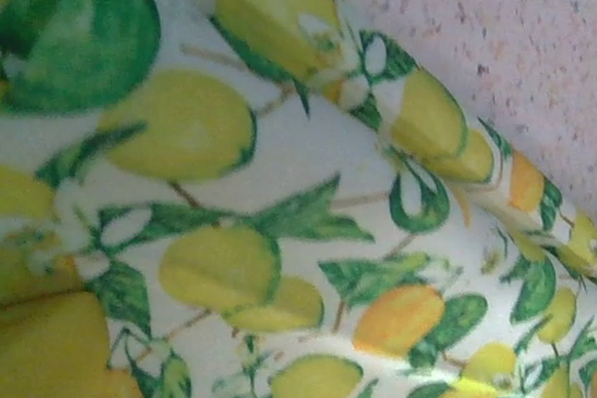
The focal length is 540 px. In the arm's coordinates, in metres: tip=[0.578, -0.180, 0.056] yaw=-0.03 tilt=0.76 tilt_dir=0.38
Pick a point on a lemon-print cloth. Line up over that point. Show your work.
Lemon-print cloth: at (319, 283)
Spot straight below the gripper: (297, 279)
Offset right in the picture ≈ 0.005 m
Offset up in the picture ≈ -0.003 m
Picture right, in the arm's axes = (cos(yaw), sin(yaw)) = (cos(-0.03), sin(-0.03)) = (1.000, -0.030)
Picture up, in the arm's axes = (-sin(yaw), cos(yaw)) = (0.030, 1.000)
Move = offset right · picture right + offset up · picture up = 0.005 · (1.000, -0.030) + (-0.003) · (0.030, 1.000) = (0.005, -0.003) m
Target = tip + move = (0.578, -0.180) + (0.005, -0.003) = (0.583, -0.183) m
Length of the move = √(0.005² + (-0.003)²) = 0.006 m
Lined up already (within 0.02 m)? 0.006 < 0.02, so yes
